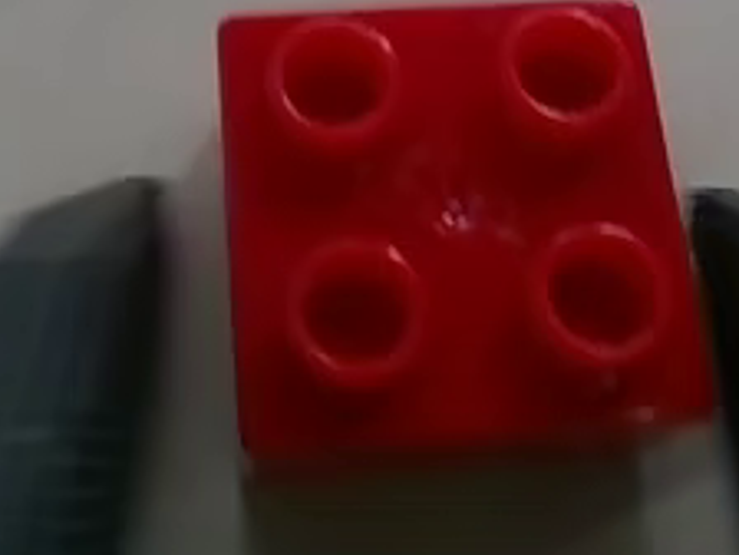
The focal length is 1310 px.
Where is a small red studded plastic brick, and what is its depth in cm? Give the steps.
Pixel: (460, 222)
Edges: (230, 243), (681, 214)
Apparent span = sqrt((681 - 230)^2 + (243 - 214)^2) = 452 px
Real span: about 3.2 cm
Distance = focal length * real span / apparent span = 1310 * 3.2 / 452 = 9.3 cm
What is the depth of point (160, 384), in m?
0.10
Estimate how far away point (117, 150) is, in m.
0.11
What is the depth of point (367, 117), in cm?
9.3
